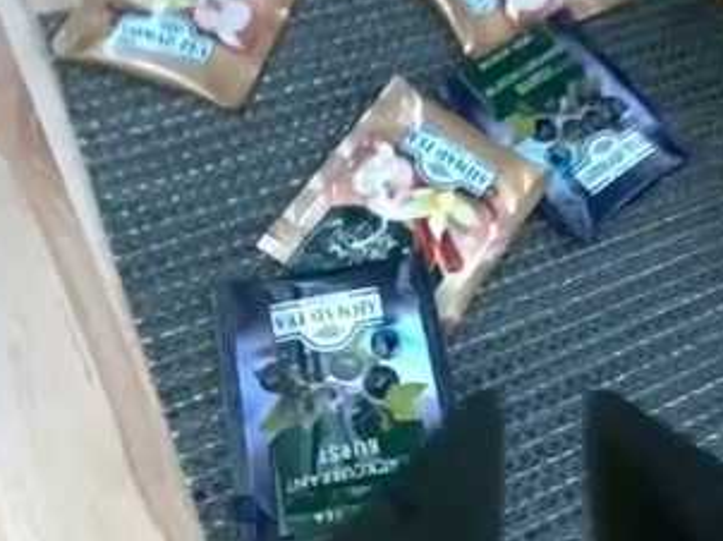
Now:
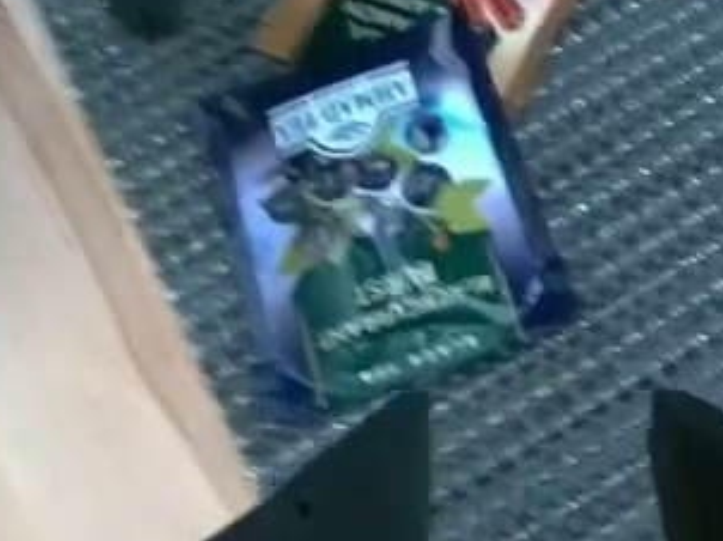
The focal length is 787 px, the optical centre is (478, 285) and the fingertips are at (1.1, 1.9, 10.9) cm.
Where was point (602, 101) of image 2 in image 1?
[507, 335]
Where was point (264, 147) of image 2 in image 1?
[263, 331]
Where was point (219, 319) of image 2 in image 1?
[209, 457]
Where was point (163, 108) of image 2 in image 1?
[183, 283]
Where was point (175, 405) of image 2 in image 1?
[164, 519]
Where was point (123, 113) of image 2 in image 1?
[150, 282]
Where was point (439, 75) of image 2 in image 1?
[399, 301]
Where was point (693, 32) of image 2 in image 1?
[574, 294]
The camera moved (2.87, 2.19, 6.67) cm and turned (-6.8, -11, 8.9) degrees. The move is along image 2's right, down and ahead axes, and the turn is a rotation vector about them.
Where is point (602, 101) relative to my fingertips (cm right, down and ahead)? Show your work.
In image 1: (507, 335)
Lens distortion: small
Corrected for the turn = (507, 335) rotated by (6.8, 11, -8.9) degrees = (661, 224)
Shift in y = 224 - 101 = 123 px
Pixels from centre = 224 - 285 = -61 px
Depth = (focal length · move down - pixels from centre · move ahead) / shift = (787 · 2.19 - (-61) · 6.67) / 123 = (1723.53 - (-406.87)) / 123 = 2130.4 / 123 = 17.3 cm
Right of the camera = (x - centre x) · depth / focal length = (602 - 478) · 17.3 / 787 = 2.7 cm
Down from the camera = (y - centre y) · depth / focal length = (101 - 285) · 17.3 / 787 = -4.0 cm
From the fingertips = (right, down, depth) - fingertips = (2.7, -4.0, 17.3) - (1.1, 1.9, 10.9) = (1.6, -5.9, 6.4) cm
Between the fingers? no
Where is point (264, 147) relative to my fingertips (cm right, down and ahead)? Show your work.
In image 1: (263, 331)
Lens distortion: small
Corrected for the turn = (263, 331) rotated by (6.8, 11, -8.9) degrees = (421, 258)
Shift in x = 421 - 264 = 157 px
Pixels from centre = 421 - 478 = -57 px
Depth = (focal length · move right - pixels from centre · move ahead) / shift = (787 · 2.87 - (-57) · 6.67) / 157 = (2258.69 - (-380.19)) / 157 = 2638.88 / 157 = 16.8 cm
Right of the camera = (x - centre x) · depth / focal length = (264 - 478) · 16.8 / 787 = -4.6 cm
Down from the camera = (y - centre y) · depth / focal length = (147 - 285) · 16.8 / 787 = -2.9 cm
From the fingertips = (right, down, depth) - fingertips = (-4.6, -2.9, 16.8) - (1.1, 1.9, 10.9) = (-5.7, -4.8, 5.9) cm
Between the fingers? no
